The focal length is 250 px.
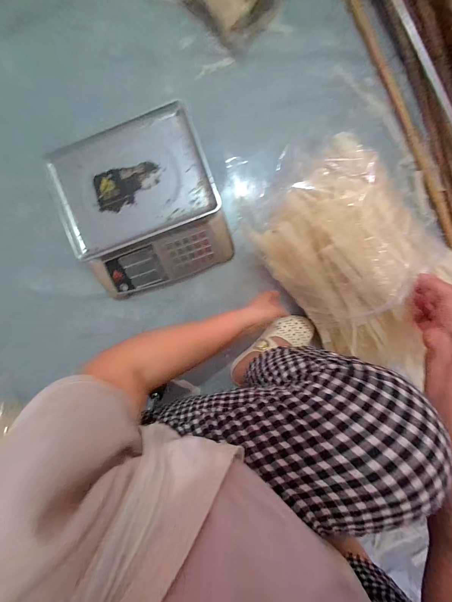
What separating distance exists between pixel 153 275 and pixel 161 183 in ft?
0.701

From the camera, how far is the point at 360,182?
0.387m

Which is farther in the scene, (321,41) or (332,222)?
(321,41)

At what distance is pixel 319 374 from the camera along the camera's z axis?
0.856 feet

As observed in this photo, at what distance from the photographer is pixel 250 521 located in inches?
7.28

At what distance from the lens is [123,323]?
2.247 ft

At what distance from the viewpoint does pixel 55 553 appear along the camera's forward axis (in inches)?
3.69

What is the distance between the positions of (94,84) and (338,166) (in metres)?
0.620

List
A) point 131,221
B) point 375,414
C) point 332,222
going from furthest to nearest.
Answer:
1. point 131,221
2. point 332,222
3. point 375,414

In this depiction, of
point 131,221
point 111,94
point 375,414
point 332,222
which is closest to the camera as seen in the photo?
point 375,414

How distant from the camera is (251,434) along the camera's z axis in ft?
0.816

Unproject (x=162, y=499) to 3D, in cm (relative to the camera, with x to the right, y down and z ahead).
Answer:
(-4.5, 13.9, 17.3)

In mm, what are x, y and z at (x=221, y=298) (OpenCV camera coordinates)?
(-12, -8, 675)

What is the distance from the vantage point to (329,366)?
26.5 cm

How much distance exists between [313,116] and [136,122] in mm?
423

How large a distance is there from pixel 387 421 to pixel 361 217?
0.973 ft

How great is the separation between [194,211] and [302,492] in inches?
19.81

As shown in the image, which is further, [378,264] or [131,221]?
[131,221]

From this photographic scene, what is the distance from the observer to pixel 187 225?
1.841 ft

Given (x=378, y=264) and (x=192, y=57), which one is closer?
(x=378, y=264)

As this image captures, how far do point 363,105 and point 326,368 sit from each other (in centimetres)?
67.0

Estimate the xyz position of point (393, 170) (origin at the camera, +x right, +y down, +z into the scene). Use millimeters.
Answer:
(410, -318, 603)

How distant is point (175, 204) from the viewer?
0.538 metres
